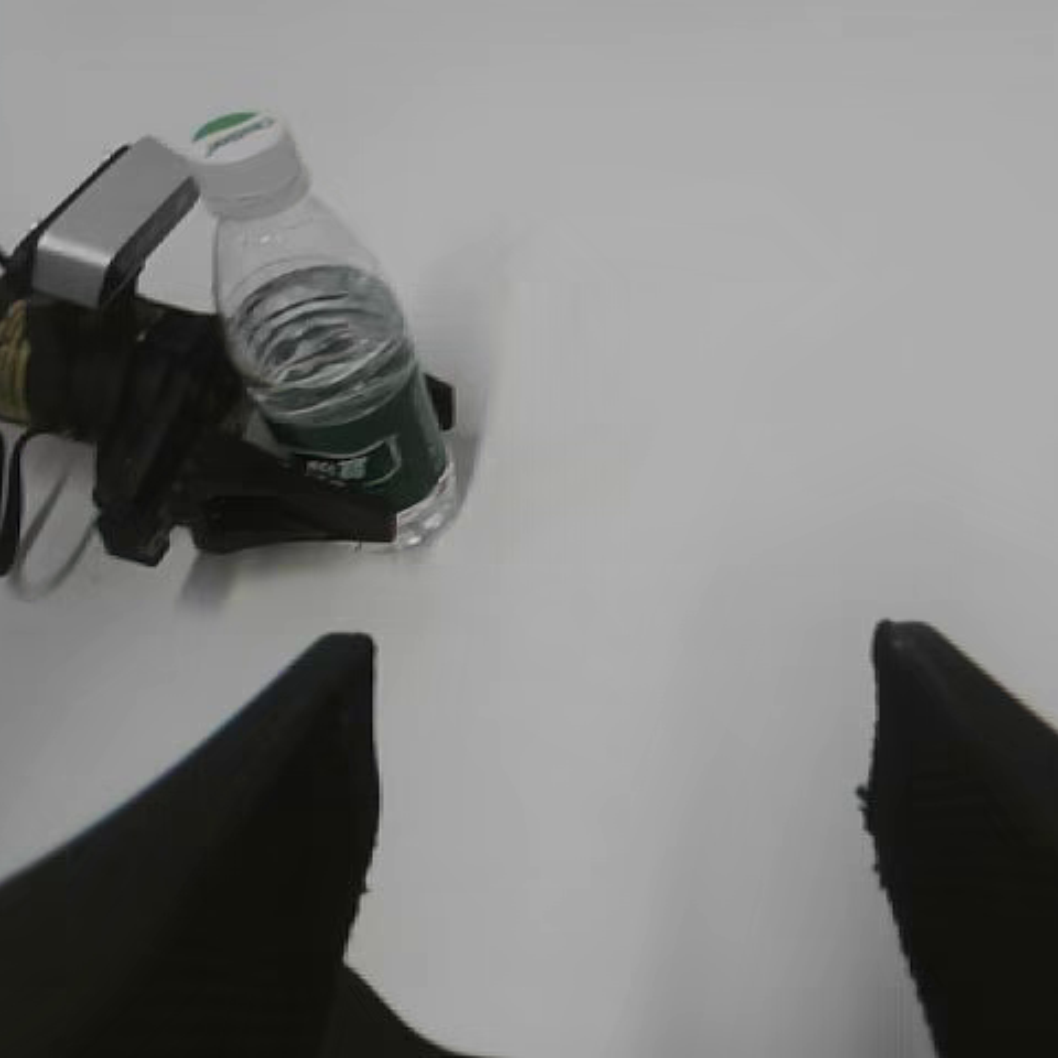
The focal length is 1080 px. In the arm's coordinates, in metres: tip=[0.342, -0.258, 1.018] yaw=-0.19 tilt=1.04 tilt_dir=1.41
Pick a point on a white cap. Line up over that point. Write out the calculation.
White cap: pixel (245, 164)
Going straight down, the gripper lands at: (658, 1053)
Gap right in the image ≈ -0.111 m
Gap up in the image ≈ 0.212 m
Image right, in the arm's axes = (cos(yaw), sin(yaw)) = (cos(-0.19), sin(-0.19)) = (0.982, -0.189)
Image up, in the arm's axes = (-sin(yaw), cos(yaw)) = (0.189, 0.982)
Move = gap right * image right + gap up * image up = -0.111 * (0.982, -0.189) + 0.212 * (0.189, 0.982) = (-0.069, 0.229) m
Goal = tip + move = (0.342, -0.258) + (-0.069, 0.229) = (0.273, -0.029) m
Length of the move = sqrt((-0.069)^2 + 0.229^2) = 0.239 m
Lined up before moving (within 0.02 m)? 0.239 >= 0.02, so no
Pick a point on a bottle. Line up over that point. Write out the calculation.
Bottle: pixel (314, 320)
Going straight down, the gripper lands at: (658, 1053)
Gap right in the image ≈ -0.103 m
Gap up in the image ≈ 0.198 m
Image right, in the arm's axes = (cos(yaw), sin(yaw)) = (cos(-0.19), sin(-0.19)) = (0.982, -0.189)
Image up, in the arm's axes = (-sin(yaw), cos(yaw)) = (0.189, 0.982)
Move = gap right * image right + gap up * image up = -0.103 * (0.982, -0.189) + 0.198 * (0.189, 0.982) = (-0.064, 0.214) m
Goal = tip + move = (0.342, -0.258) + (-0.064, 0.214) = (0.278, -0.044) m
Length of the move = sqrt((-0.064)^2 + 0.214^2) = 0.223 m
Lined up before moving (within 0.02 m)? 0.223 >= 0.02, so no
